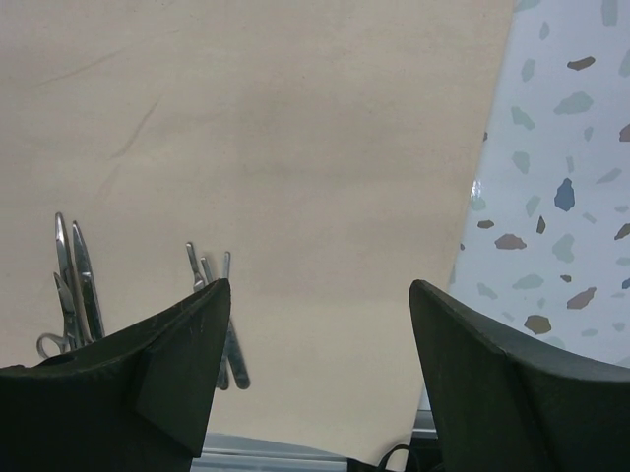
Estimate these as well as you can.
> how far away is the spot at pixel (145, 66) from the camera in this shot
8.9 in
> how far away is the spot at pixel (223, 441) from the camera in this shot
14.0 in
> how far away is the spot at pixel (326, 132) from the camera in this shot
9.3 in
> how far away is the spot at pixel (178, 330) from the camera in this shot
3.8 in
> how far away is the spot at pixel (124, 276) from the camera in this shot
11.3 in
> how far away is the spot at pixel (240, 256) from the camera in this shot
10.8 in
